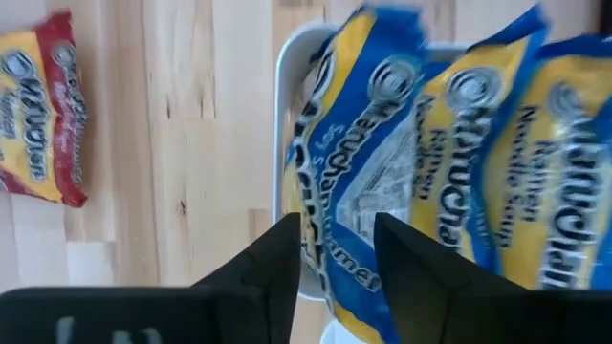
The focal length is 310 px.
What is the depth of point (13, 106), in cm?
20.3
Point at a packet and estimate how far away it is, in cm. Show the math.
Pixel: (43, 115)
Edges: (43, 23), (43, 198)
Size in pixels = 198 - 23 = 175 px
Actual size ≈ 12.0 cm
Depth = focal length · actual size / size in pixels = 310 · 12.0 / 175 = 21.3 cm
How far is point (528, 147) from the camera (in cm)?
13.5
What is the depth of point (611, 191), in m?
0.13
